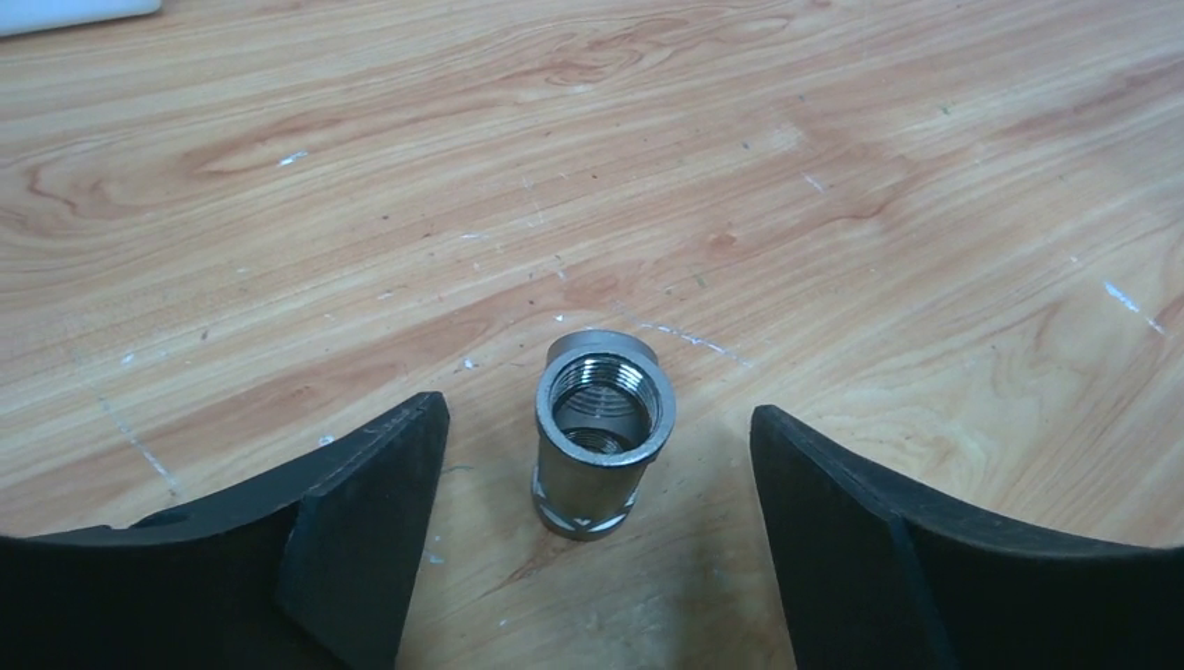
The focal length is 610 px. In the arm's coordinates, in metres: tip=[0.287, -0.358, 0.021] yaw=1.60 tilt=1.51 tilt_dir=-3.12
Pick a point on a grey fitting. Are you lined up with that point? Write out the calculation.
Grey fitting: pixel (606, 390)
Going straight down, the gripper lands at: (599, 415)
Error right in the image ≈ -0.002 m
Error up in the image ≈ -0.010 m (measured in the arm's xy plane; from this camera angle, the point appears above the landing spot)
Image right, in the arm's axes = (cos(yaw), sin(yaw)) = (cos(1.60), sin(1.60)) = (-0.029, 1.000)
Image up, in the arm's axes = (-sin(yaw), cos(yaw)) = (-1.000, -0.029)
Move = error right × image right + error up × image up = -0.002 × (-0.029, 1.000) + (-0.010) × (-1.000, -0.029) = (0.010, -0.002) m
Target = tip + move = (0.287, -0.358) + (0.010, -0.002) = (0.297, -0.360) m
Distance to move = √(0.010² + (-0.002)²) = 0.010 m
Lined up (within 0.02 m)? 0.010 < 0.02, so yes
